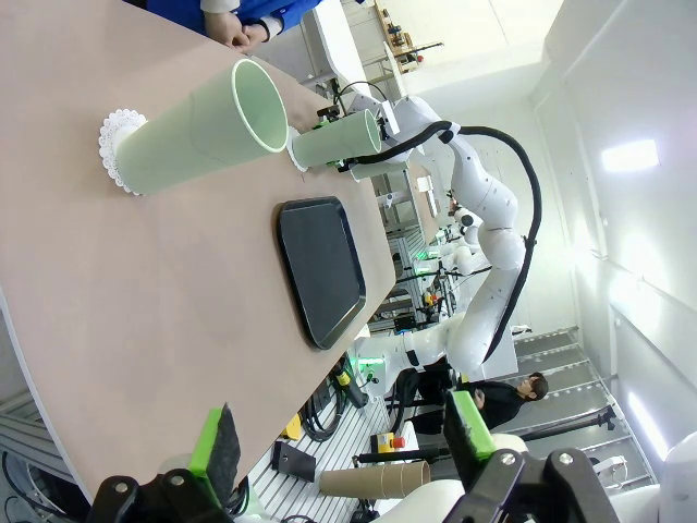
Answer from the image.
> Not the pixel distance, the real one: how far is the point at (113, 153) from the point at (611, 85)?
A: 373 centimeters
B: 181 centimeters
A: 373 centimeters
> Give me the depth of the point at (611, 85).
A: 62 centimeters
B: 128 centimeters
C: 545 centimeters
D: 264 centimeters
D: 264 centimeters
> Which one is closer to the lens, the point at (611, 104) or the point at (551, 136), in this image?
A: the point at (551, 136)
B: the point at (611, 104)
B: the point at (611, 104)
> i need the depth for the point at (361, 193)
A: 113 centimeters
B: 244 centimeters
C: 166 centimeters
A: 113 centimeters
